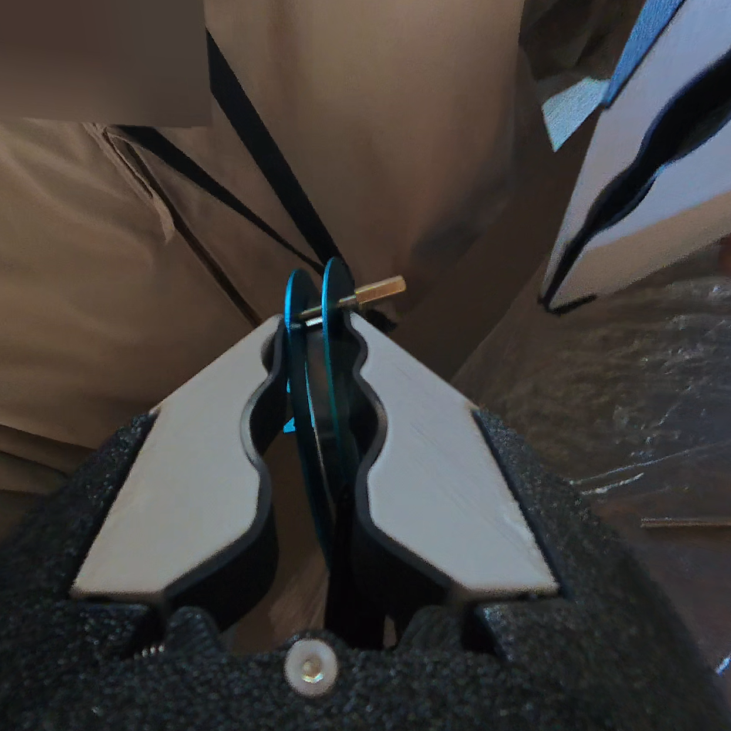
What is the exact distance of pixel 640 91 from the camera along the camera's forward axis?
158 mm

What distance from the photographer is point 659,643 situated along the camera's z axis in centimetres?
6.1

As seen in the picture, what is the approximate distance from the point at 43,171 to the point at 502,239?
259 mm

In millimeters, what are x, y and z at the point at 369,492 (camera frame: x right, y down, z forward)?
(0, 21, 77)

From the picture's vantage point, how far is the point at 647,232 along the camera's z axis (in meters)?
0.149

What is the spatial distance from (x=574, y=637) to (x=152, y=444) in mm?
70

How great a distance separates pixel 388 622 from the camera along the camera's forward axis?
0.191 metres

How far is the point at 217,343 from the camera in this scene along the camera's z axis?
1.009 feet

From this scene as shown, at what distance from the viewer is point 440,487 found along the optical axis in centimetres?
7.9

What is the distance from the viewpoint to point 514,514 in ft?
0.250

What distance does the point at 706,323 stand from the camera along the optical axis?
0.684ft

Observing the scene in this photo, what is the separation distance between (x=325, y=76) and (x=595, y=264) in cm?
20.5

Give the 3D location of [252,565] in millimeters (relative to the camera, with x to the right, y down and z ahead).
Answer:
(-18, 31, 71)

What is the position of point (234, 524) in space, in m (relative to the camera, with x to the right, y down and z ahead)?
(-0.020, 0.024, 0.070)

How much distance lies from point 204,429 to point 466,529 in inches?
1.95

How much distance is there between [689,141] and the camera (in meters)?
0.163
